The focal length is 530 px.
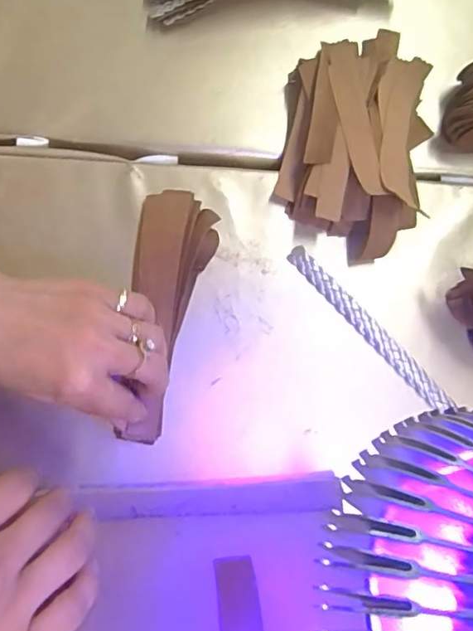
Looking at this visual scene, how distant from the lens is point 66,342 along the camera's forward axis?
281 mm

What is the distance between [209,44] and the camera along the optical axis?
405 mm

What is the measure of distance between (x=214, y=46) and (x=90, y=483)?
33.6 cm

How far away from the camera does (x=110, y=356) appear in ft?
0.953

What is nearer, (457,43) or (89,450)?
(89,450)

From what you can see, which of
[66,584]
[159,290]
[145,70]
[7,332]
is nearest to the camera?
[66,584]

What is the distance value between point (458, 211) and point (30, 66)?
0.346 meters

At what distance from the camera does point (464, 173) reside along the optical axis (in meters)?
0.408

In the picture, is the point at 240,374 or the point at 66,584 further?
the point at 240,374

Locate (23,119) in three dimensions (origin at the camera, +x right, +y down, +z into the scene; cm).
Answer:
(-16.1, -14.8, 38.2)

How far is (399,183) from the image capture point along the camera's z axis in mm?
364

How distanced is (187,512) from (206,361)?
95 mm

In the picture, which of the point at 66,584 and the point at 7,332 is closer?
the point at 66,584

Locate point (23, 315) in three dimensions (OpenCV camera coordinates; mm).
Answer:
(-115, 0, 285)

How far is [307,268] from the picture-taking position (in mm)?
382

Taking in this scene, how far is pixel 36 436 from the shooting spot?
0.359 m

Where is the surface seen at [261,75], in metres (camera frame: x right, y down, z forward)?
(0.020, -0.190, 0.405)

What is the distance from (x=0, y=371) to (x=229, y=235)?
179mm

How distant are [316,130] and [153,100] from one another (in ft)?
0.423

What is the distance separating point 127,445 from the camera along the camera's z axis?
0.364 meters

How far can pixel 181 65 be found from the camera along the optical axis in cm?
40.1

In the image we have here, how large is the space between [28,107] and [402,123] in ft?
0.911

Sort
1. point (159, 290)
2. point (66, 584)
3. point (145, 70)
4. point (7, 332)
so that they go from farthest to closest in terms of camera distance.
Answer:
point (145, 70), point (159, 290), point (7, 332), point (66, 584)
